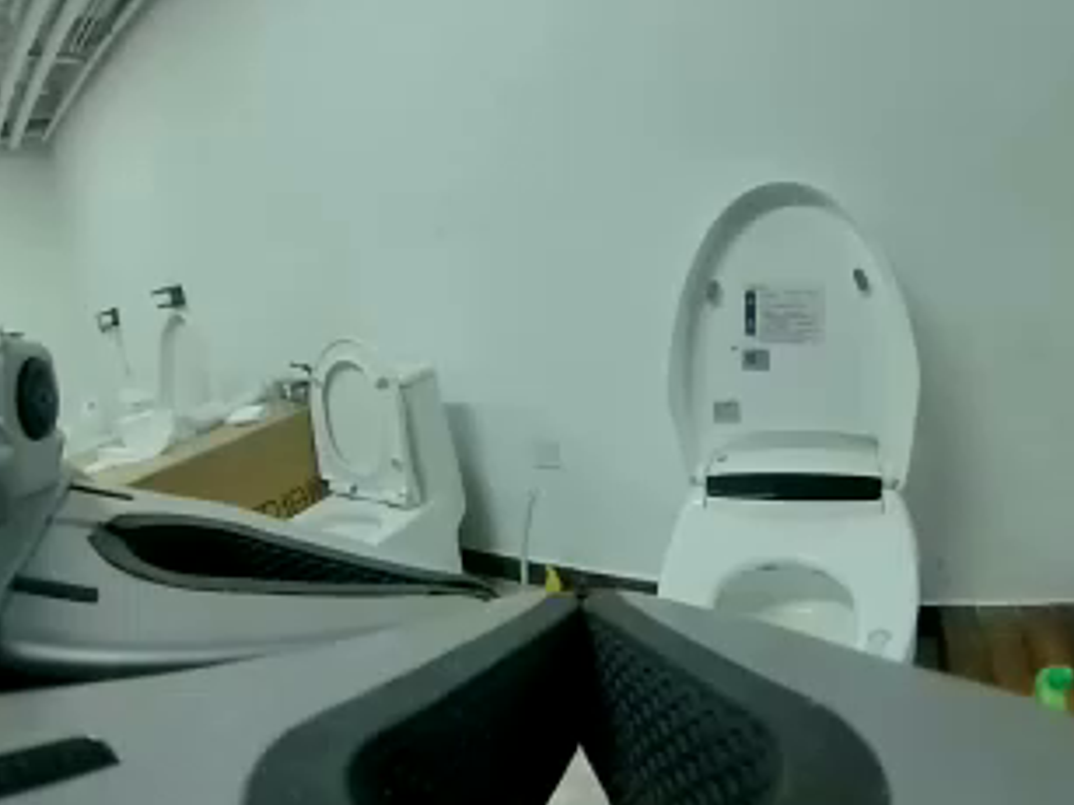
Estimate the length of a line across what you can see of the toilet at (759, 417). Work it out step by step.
True size ≈ 43.7 cm
Endpoints: (675, 413), (912, 425)
Size in pixels = √((912 - 675)² + (425 - 413)²) = 237 px
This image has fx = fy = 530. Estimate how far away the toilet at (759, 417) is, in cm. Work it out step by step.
Distance = focal length · true size / size in pixels = 530 · 43.7 / 237 = 97.7 cm
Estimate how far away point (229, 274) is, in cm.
180.8
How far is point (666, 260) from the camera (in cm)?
110.8
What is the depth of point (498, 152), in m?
1.22
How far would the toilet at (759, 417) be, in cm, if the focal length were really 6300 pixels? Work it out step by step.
Distance = focal length · true size / size in pixels = 6300 · 43.7 / 237 = 1161.6 cm
